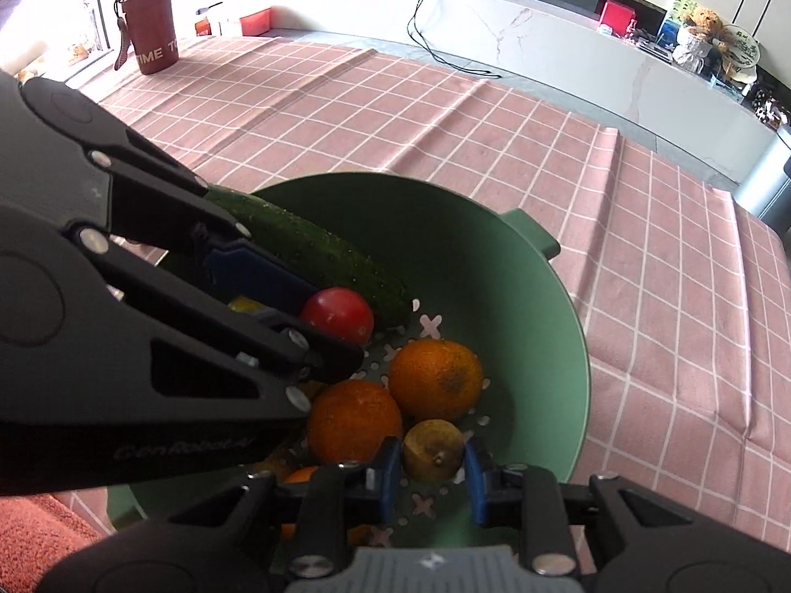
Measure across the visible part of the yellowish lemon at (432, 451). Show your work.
Real size ≈ 2.3 cm
Opposite edges: (426, 484), (439, 419)
Size in the image = √((439 - 426)² + (484 - 419)²) = 66 px
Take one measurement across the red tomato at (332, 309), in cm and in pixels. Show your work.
Real size ≈ 2.7 cm
Opposite edges: (308, 299), (373, 326)
Size in the image = √((373 - 308)² + (326 - 299)²) = 70 px
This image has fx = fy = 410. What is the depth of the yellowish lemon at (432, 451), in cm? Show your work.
Depth = focal length · real size / size in the image = 410 · 2.3 / 66 = 14.3 cm
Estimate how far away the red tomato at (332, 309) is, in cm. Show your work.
Depth = focal length · real size / size in the image = 410 · 2.7 / 70 = 15.8 cm
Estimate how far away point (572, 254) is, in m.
0.294
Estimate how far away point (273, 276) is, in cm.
13.9
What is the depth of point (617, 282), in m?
0.290
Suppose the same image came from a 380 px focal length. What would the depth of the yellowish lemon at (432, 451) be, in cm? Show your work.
Depth = focal length · real size / size in the image = 380 · 2.3 / 66 = 13.2 cm
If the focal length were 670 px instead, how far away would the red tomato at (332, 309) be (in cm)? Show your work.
Depth = focal length · real size / size in the image = 670 · 2.7 / 70 = 25.8 cm
